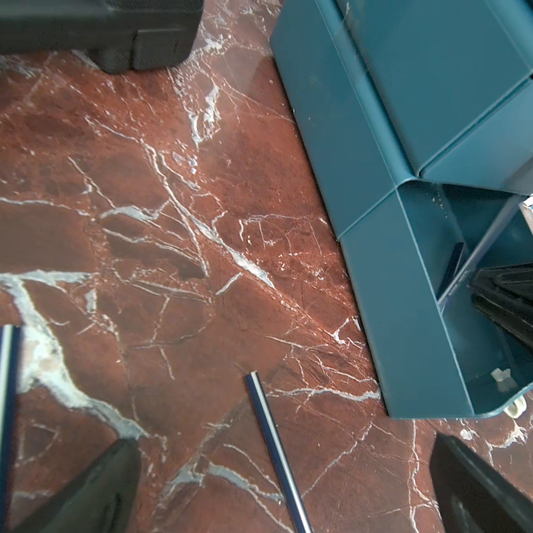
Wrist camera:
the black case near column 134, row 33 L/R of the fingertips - left
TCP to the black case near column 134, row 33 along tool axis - 6.2 inches
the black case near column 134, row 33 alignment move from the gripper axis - 3.5 inches to the left, 4.9 inches up
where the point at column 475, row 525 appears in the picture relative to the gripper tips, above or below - below
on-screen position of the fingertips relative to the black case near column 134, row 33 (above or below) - below
